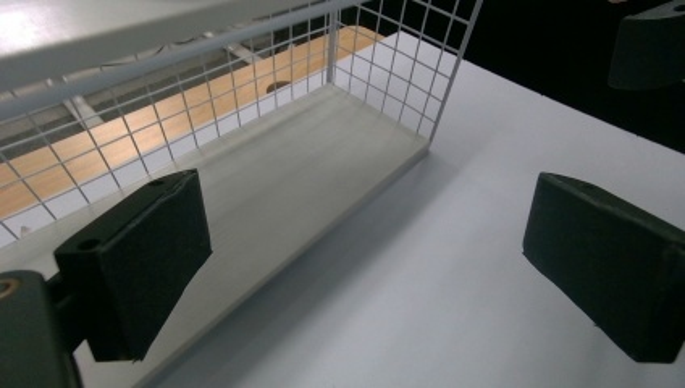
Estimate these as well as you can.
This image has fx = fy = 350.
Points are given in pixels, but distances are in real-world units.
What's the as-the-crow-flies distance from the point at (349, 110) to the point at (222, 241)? The point at (222, 241) lies at a distance from the point at (349, 110) of about 0.211 m.
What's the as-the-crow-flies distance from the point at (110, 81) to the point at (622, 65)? The point at (622, 65) lies at a distance from the point at (110, 81) of about 0.156 m.
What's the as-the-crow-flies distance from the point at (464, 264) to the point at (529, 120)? The point at (529, 120) lies at a distance from the point at (464, 264) of about 0.258 m.
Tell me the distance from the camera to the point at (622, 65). In this image, the depth of the point at (622, 65) is roughly 0.102 m.
